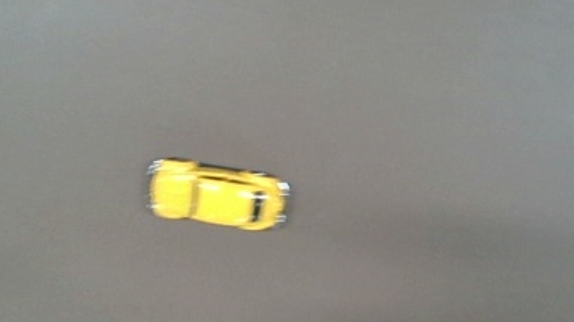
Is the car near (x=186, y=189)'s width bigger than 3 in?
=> no
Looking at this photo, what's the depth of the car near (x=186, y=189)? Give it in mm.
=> about 476 mm
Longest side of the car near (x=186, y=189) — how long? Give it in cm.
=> about 11.1 cm
